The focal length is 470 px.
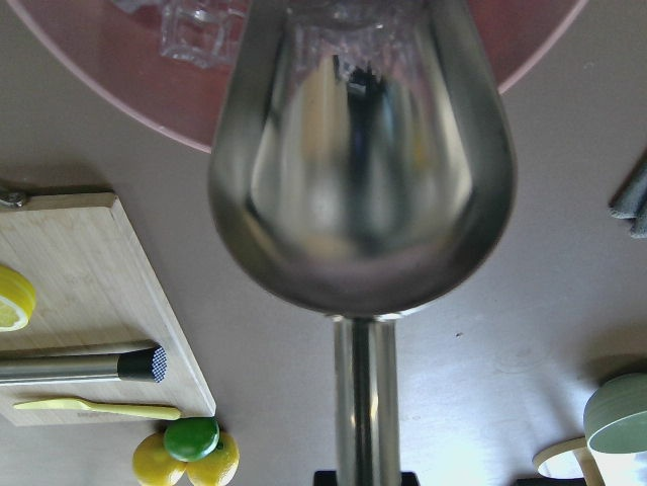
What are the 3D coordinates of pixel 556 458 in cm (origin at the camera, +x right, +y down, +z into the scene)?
(34.8, 32.5, 69.9)

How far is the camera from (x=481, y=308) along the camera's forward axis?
0.439 m

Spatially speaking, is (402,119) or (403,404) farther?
(403,404)

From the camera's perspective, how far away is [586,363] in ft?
1.710

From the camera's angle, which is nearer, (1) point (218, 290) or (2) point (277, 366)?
(1) point (218, 290)

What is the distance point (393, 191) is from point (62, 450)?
2.371ft

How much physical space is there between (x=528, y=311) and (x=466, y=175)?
362mm

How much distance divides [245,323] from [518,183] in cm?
26.9

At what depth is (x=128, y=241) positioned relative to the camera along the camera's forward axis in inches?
13.53

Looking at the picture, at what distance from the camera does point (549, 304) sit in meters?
0.437

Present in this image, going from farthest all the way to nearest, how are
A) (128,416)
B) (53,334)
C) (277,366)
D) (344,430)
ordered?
1. (128,416)
2. (277,366)
3. (53,334)
4. (344,430)

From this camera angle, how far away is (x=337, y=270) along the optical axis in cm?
12.2

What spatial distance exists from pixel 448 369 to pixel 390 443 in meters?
0.438

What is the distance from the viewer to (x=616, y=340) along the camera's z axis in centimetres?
48.8

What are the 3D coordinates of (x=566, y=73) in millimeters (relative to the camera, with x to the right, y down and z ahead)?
(142, -99, 274)

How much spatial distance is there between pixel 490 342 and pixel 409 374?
9.7 centimetres

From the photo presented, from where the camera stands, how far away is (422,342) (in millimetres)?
480

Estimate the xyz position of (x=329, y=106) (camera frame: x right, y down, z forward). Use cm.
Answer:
(0.1, -3.8, 13.0)

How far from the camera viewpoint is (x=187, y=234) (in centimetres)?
35.8

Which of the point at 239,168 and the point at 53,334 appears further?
the point at 53,334

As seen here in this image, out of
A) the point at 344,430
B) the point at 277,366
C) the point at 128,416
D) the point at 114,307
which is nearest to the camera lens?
the point at 344,430

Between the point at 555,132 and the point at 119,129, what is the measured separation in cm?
27.8

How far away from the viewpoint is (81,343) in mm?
432
